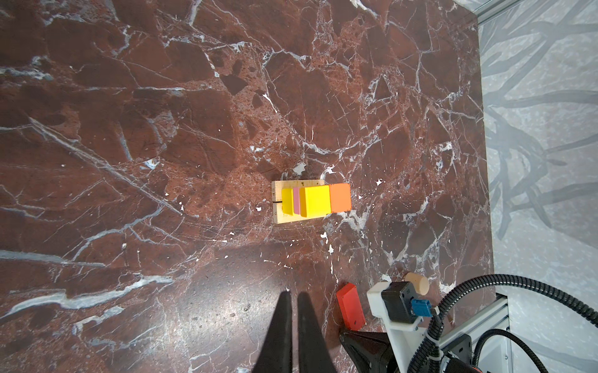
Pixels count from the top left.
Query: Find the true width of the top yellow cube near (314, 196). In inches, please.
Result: about 1.3 in
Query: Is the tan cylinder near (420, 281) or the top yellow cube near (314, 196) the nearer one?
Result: the top yellow cube
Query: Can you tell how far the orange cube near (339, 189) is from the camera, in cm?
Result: about 23.5 cm
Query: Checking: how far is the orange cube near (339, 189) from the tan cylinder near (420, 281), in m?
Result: about 0.264 m
